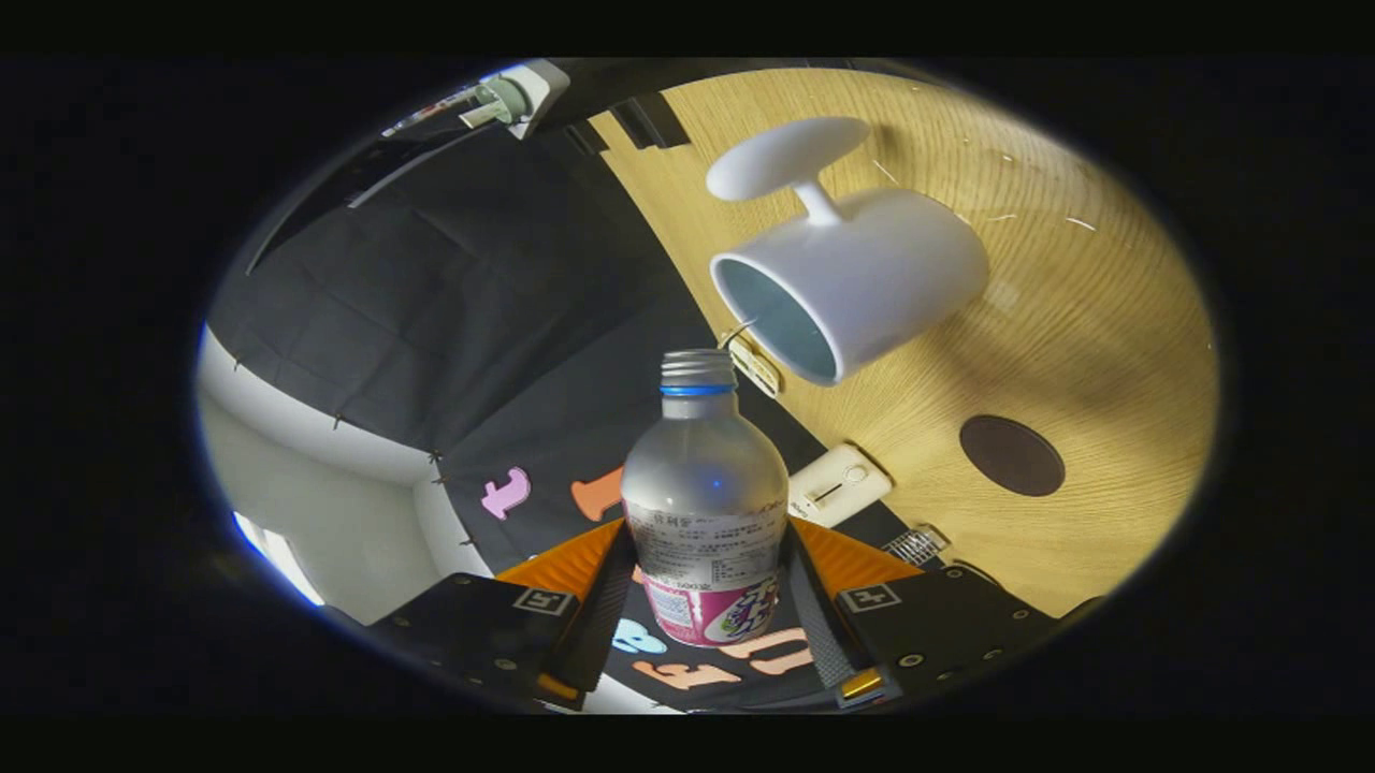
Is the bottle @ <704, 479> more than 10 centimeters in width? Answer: nope
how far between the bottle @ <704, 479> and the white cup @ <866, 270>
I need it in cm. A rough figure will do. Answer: 9 centimeters
